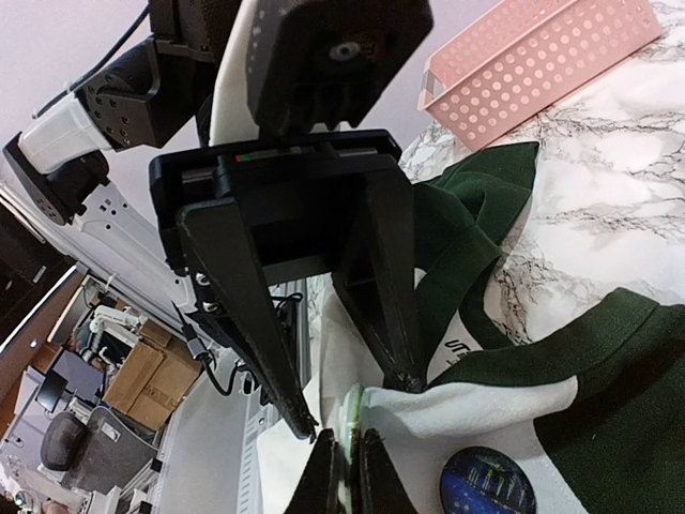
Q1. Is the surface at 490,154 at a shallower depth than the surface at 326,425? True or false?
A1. False.

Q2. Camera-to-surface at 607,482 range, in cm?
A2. Roughly 10.1 centimeters from the viewpoint.

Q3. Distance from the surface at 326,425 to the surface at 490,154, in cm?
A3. About 30.3 centimeters, straight-line.

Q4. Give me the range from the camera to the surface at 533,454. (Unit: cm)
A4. It's 12.5 centimeters away.

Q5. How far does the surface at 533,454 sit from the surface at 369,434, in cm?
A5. I get 9.2 centimeters.

